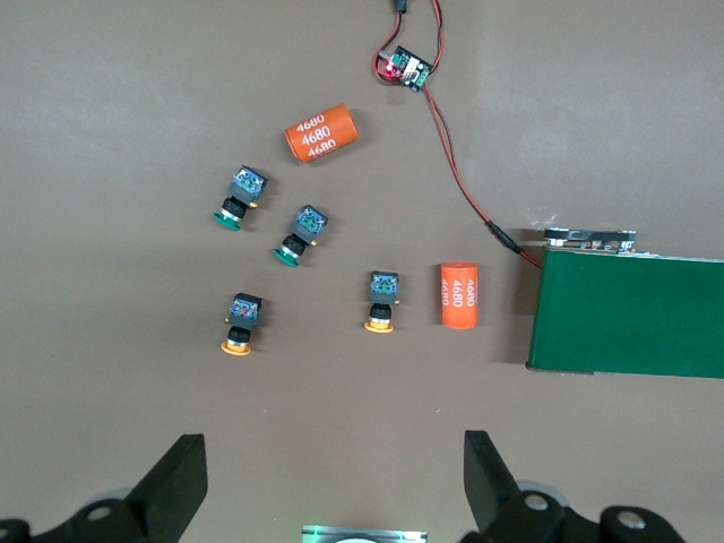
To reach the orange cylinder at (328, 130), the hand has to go left.
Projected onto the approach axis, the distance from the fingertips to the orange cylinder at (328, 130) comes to 36.9 cm.
